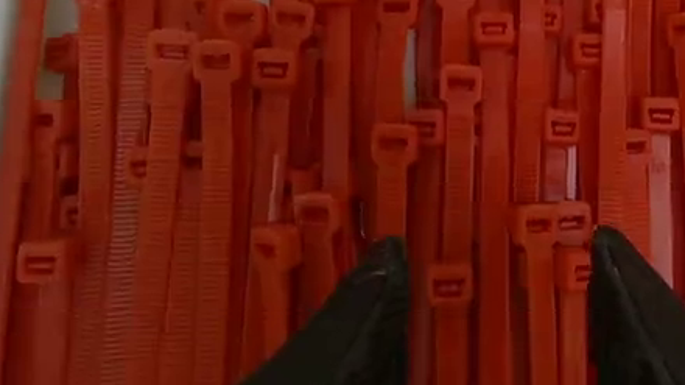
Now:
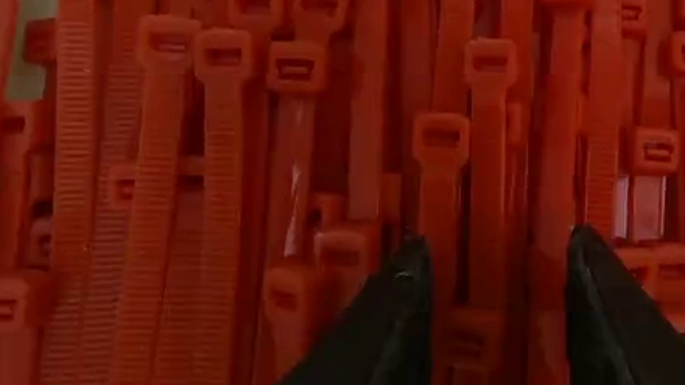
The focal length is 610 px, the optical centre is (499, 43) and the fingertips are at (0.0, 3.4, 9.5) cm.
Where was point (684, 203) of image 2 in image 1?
[582, 168]
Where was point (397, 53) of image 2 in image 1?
[356, 57]
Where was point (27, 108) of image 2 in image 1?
[54, 106]
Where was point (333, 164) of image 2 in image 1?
[306, 143]
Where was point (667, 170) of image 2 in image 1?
[569, 143]
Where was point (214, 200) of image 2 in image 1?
[210, 175]
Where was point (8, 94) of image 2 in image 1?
[37, 95]
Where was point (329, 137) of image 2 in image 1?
[302, 123]
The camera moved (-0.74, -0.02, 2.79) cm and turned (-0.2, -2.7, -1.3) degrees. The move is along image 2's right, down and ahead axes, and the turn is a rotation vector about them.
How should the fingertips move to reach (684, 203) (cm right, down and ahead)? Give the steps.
In image 1: (582, 168)
Lens distortion: small
Corrected for the turn = (582, 168) rotated by (0.2, 2.7, 1.3) degrees = (609, 169)
Parallax in x = 609 - 684 = -75 px
Pixels from centre = 609 - 499 = 110 px
Depth = (focal length * move right - pixels from centre * move ahead) / parallax = (610 * (-0.74) - 110 * 2.79) / (-75) = (-451.4 - 306.9) / (-75) = -758.3 / (-75) = 10.1 cm
Right of the camera = (x - centre x) * depth / focal length = (684 - 499) * 10.1 / 610 = 3.1 cm
Down from the camera = (y - centre y) * depth / focal length = (203 - 43) * 10.1 / 610 = 2.6 cm
Offset = (right, down, depth) - fingertips = (3.1, 2.6, 10.1) - (0.0, 3.4, 9.5) = (3.1, -0.8, 0.6) cm
Between the fingers? maybe
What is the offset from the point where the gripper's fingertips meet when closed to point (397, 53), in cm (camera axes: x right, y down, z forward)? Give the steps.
In image 1: (356, 57)
Lens distortion: small, but the parallax is too slight for a reliable depth
Depth: about 11.0 cm
Right of the camera = (x - centre x) * depth / focal length = (397 - 499) * 11.0 / 610 = -1.8 cm
Down from the camera = (y - centre y) * depth / focal length = (53 - 43) * 11.0 / 610 = 0.2 cm
Offset = (right, down, depth) - fingertips = (-1.8, 0.2, 11.0) - (0.0, 3.4, 9.5) = (-1.8, -3.2, 1.5) cm
Between the fingers? no
